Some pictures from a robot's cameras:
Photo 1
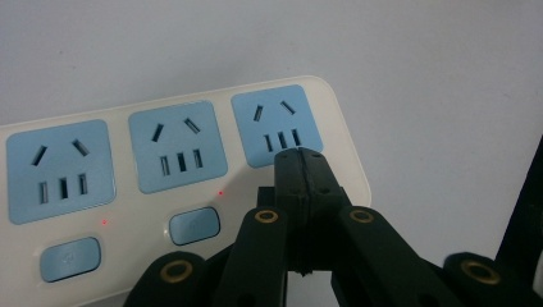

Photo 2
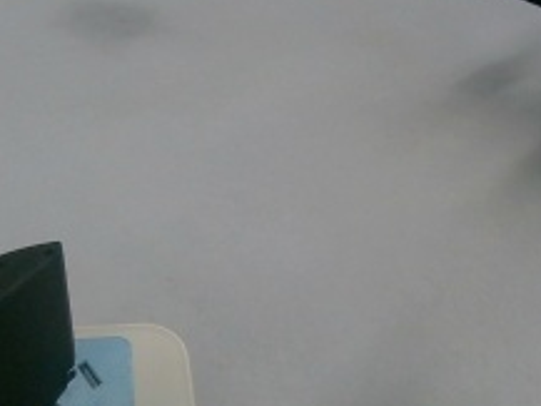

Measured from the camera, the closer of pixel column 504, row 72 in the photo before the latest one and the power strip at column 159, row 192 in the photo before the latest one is the power strip at column 159, row 192 in the photo before the latest one.
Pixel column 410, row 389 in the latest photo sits 18.1 centimetres from the camera.
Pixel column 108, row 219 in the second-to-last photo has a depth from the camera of 10.0 centimetres.
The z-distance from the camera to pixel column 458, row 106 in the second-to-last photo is 17.8 centimetres.
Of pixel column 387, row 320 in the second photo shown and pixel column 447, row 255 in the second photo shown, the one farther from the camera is pixel column 447, row 255 in the second photo shown.
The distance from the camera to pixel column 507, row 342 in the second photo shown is 20.4 centimetres.
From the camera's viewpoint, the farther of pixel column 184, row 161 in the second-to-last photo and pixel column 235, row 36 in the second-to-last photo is pixel column 235, row 36 in the second-to-last photo.
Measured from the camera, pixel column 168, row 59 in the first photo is 15.5 centimetres away.
